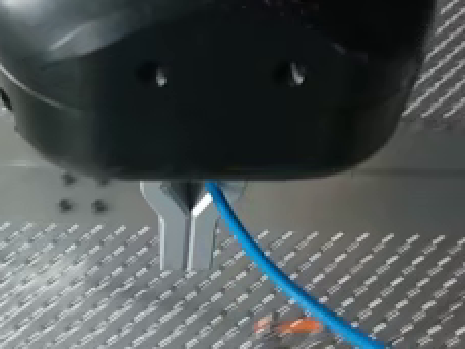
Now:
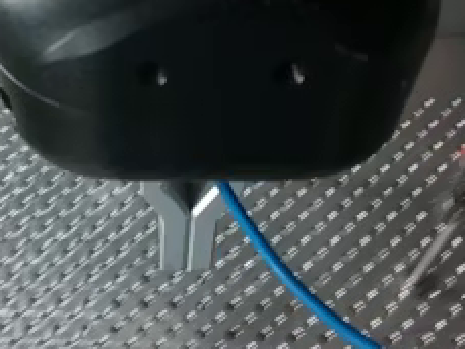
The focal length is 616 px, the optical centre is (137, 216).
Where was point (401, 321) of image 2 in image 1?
out of view
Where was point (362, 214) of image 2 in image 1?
[218, 344]
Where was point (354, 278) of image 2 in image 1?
out of view
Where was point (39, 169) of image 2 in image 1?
out of view
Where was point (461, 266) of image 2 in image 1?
out of view
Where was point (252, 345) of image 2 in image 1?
out of view
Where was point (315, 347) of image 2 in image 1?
out of view
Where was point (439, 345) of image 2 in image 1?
out of view
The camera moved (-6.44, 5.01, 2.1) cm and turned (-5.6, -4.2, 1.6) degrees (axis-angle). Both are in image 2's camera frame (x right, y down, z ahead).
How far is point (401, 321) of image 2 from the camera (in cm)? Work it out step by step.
Match in image 1: out of view, so can't triangulate
Estimated depth ≈ 40.4 cm
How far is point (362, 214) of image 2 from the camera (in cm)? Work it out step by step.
Match in image 1: (218, 344)
Lens distortion: small
Without the rotation = (218, 344) rotated by (5.6, 4.2, -1.6) degrees = (266, 281)
Parallax in x = 266 − 362 = -96 px
Pixels from centre = 266 − 137 = 129 px
Depth = (focal length × move right − pixels from centre × move ahead) / parallax = (616 × (-6.44) − 129 × 2.1) / (-96) = (-3967.04 − 270.9) / (-96) = -4237.94 / (-96) = 44.1 cm
